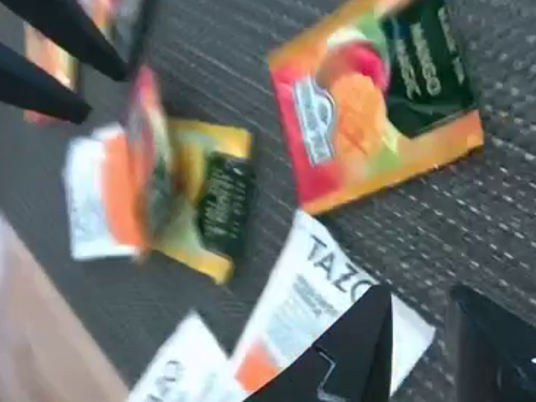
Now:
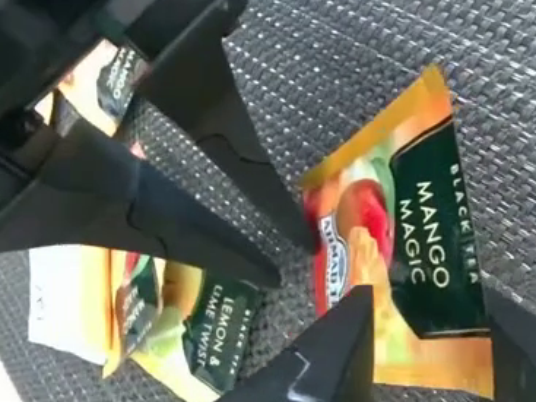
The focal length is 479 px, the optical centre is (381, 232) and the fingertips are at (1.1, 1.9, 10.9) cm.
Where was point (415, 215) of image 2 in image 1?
[409, 48]
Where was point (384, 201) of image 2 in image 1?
[376, 48]
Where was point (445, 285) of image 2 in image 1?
[437, 90]
